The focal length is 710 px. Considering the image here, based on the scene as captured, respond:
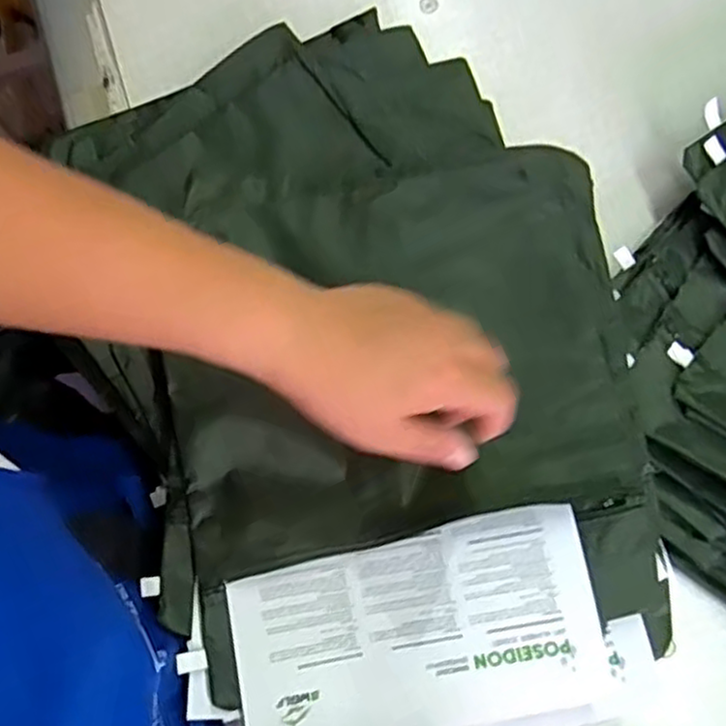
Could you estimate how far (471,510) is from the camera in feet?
1.329

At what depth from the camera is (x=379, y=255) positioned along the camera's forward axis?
1.514 feet

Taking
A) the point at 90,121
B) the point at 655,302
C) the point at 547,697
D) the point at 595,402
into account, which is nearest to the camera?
the point at 547,697

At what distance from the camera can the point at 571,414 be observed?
442mm

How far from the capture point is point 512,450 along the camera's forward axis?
0.435 meters

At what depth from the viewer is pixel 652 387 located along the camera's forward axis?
1.552 ft

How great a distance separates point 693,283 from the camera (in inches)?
19.50

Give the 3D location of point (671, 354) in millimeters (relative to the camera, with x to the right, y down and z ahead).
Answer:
(206, -5, 481)

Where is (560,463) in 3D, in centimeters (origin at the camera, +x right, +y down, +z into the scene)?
(12.0, 6.1, 43.1)

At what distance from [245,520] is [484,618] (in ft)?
0.496

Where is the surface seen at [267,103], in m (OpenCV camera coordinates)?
(-0.068, -0.184, 0.522)

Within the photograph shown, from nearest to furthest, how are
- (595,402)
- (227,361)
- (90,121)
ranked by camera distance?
(227,361), (595,402), (90,121)

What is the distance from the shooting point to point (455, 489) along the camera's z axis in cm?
41.6

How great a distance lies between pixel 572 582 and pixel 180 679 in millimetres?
231

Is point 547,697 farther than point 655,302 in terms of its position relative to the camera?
No

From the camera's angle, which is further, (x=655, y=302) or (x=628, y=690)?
(x=655, y=302)

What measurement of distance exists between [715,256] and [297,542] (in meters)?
0.342

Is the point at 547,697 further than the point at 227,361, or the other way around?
the point at 547,697

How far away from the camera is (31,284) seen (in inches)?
12.32

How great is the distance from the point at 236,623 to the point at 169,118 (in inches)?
14.00

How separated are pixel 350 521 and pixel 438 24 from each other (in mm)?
389

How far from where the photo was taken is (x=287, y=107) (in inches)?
20.29

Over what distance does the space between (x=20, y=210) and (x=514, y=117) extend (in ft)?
1.248
